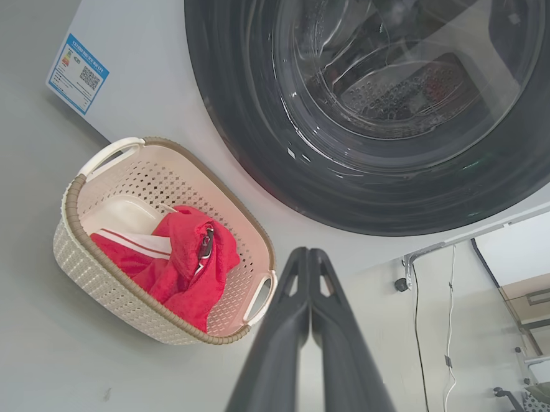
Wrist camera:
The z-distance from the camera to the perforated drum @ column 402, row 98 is 390 mm.
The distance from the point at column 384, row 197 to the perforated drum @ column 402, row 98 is 135 mm.
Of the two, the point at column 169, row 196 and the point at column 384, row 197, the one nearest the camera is the point at column 384, row 197.
